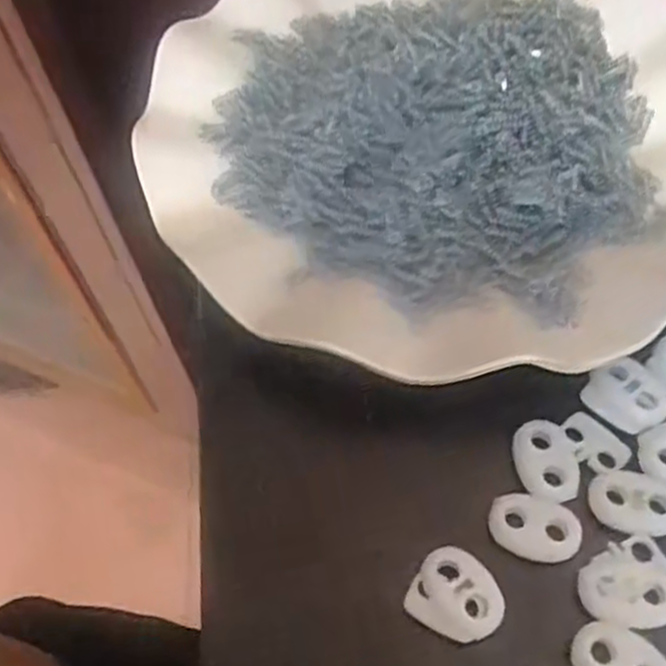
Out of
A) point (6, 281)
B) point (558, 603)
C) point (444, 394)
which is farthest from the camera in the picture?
point (6, 281)

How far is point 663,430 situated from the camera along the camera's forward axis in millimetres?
211

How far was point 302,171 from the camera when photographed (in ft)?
0.791

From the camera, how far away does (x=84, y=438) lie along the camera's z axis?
104.9 centimetres

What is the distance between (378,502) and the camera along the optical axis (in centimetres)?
24.7

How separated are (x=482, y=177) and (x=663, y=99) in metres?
0.068

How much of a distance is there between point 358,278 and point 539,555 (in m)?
0.088

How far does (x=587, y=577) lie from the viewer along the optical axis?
0.193 meters

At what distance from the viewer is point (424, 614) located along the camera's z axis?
191 mm

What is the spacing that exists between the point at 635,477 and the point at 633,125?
116 millimetres

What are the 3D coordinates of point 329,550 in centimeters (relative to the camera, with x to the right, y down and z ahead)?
(-0.1, 6.8, 25.0)

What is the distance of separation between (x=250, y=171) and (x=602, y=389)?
12.2 cm

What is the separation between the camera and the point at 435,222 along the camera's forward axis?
0.238m

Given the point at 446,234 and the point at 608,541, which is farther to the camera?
the point at 446,234

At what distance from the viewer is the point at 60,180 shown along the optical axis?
564 millimetres

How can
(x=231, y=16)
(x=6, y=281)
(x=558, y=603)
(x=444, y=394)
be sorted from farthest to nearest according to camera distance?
1. (x=6, y=281)
2. (x=231, y=16)
3. (x=444, y=394)
4. (x=558, y=603)

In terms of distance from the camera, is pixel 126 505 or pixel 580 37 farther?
pixel 126 505

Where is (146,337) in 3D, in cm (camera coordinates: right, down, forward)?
(-16.7, 0.4, 71.8)

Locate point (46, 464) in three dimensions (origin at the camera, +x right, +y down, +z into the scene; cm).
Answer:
(-38.3, 17.6, 106.5)

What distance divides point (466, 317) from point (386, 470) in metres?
0.057

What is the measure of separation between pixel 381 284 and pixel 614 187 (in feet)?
0.248

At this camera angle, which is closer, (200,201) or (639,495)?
(639,495)

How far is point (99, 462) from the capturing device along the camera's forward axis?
105.7 centimetres
